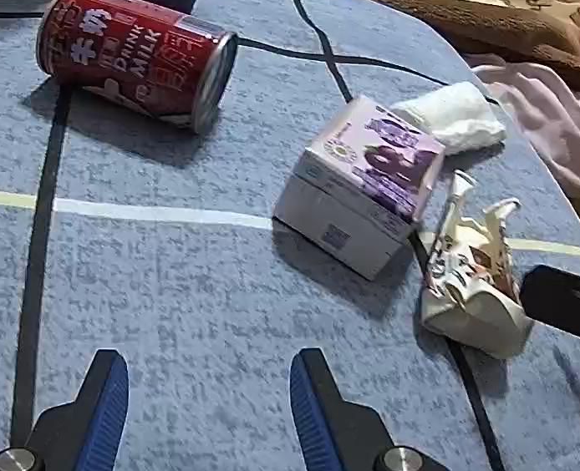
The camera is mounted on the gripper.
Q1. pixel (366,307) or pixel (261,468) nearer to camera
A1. pixel (261,468)

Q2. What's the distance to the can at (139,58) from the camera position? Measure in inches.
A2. 8.0

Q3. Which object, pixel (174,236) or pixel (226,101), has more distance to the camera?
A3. pixel (226,101)

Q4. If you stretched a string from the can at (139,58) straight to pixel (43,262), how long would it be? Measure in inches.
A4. 3.8

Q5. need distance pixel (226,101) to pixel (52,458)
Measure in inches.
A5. 8.5

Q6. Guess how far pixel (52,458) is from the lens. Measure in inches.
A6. 2.9

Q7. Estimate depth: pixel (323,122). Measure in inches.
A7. 11.0

